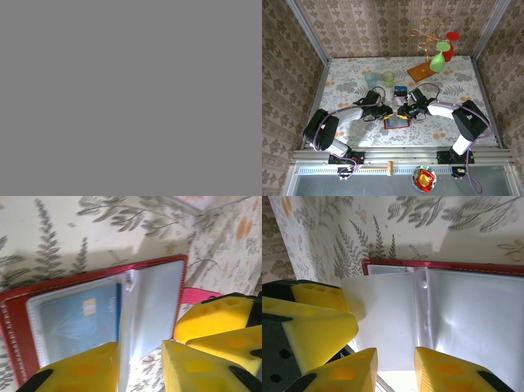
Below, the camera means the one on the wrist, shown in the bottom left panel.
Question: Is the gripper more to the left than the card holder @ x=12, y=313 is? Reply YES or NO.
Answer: NO

